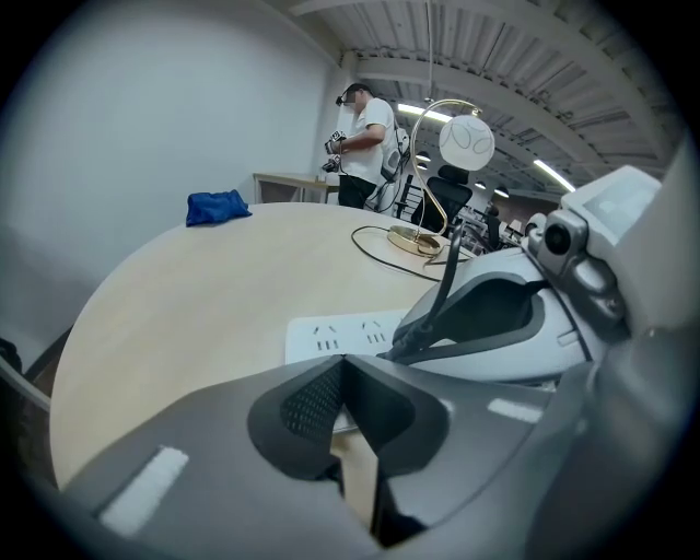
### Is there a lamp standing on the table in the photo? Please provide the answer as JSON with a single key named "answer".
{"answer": "yes"}

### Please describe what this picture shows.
The picture is a fisheye view of a round wooden table holding a lamp, a crumpled cloth and a white outlet strip, with gripper parts in the foreground and a person standing in an office-like room behind.

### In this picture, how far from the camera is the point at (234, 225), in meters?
0.311m

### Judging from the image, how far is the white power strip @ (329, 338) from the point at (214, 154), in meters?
1.728m

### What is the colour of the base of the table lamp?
Gold

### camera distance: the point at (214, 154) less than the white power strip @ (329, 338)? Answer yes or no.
no

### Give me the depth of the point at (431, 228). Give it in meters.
1.428m

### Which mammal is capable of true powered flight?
The bat

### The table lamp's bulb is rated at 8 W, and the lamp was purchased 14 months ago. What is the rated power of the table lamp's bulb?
The table lamp's bulb is rated at 8 W.

